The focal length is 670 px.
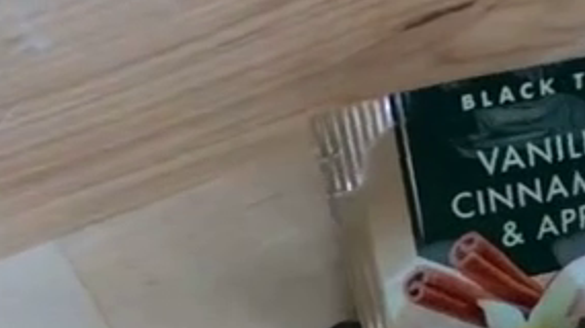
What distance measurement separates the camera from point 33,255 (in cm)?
7.9

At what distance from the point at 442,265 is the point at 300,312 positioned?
1.9 centimetres

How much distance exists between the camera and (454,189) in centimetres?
8.0

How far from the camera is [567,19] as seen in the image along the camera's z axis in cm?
7.6

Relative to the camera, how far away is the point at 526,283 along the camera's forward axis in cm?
8.2

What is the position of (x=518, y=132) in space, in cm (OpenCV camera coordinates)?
(2.8, -0.4, 7.9)

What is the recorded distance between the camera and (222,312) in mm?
80

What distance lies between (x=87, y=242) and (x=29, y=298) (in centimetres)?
1.0

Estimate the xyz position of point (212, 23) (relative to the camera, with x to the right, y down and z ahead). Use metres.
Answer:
(-0.008, -0.015, 0.076)

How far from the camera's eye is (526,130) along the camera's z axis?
0.260 ft

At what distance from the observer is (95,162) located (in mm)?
81

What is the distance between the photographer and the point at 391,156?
8.0 centimetres

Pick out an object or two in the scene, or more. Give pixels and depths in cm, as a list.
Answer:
- top sachet (553, 193): 8.0 cm

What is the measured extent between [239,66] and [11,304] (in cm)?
3.8
